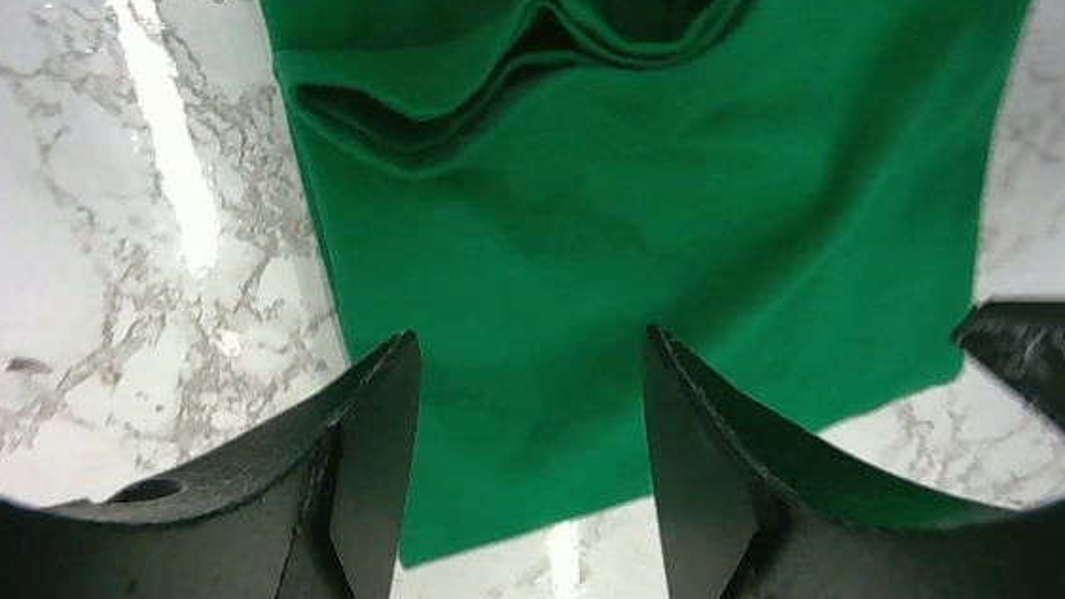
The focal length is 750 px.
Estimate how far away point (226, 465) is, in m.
0.081
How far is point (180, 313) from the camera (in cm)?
19.3
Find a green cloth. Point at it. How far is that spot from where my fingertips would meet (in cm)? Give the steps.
Where the fingertips would meet: at (527, 346), depth ≈ 14.9 cm
Green cloth: at (631, 61), depth ≈ 16.2 cm
Ahead = object depth − fingertip depth = 16.2 − 14.9 = 1.3 cm
Right of the fingertips ≈ 2.3 cm
Down from the fingertips ≈ -6.0 cm
Distance = √(ahead² + right² + down²) = √(1.3² + 2.3² + (-6.0)²) = 6.6 cm
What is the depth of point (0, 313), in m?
0.181
